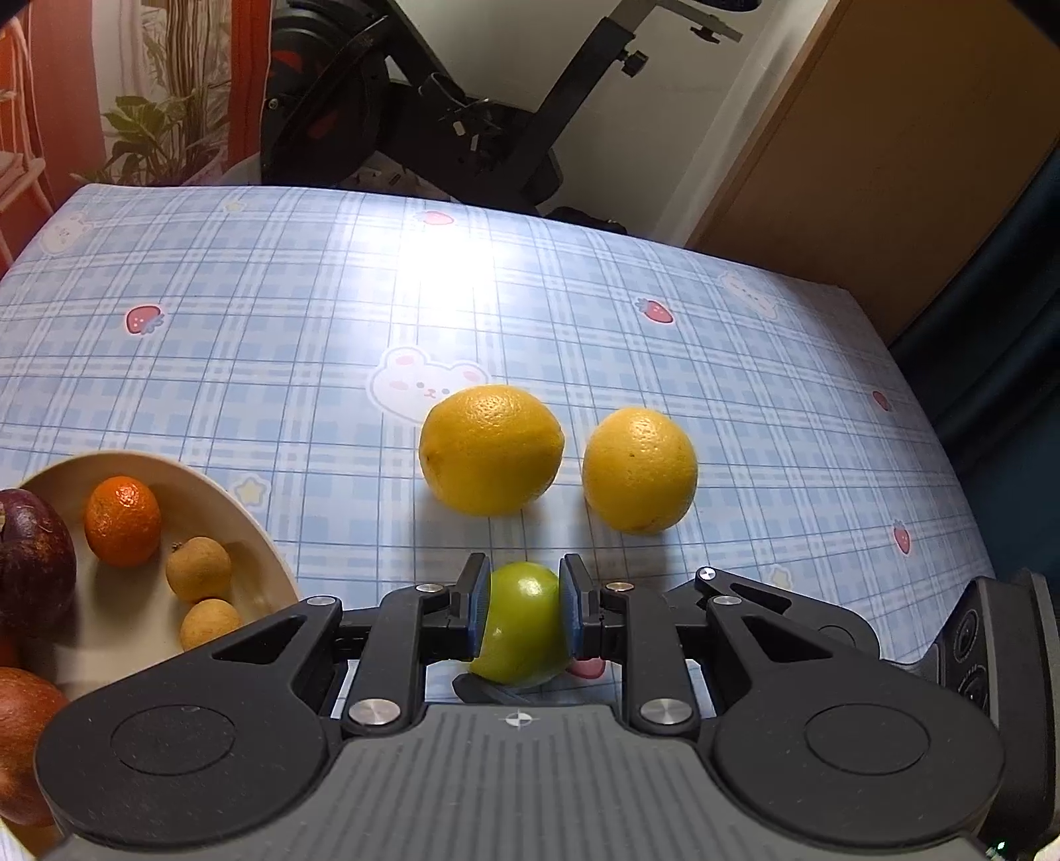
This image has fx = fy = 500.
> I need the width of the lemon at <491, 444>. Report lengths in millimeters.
59 mm
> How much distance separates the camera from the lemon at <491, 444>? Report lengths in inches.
7.2 in
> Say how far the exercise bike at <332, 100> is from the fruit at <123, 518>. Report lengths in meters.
1.052 m
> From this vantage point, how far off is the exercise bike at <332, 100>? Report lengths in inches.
31.4 in
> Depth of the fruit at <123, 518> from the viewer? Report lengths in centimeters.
14.5 cm
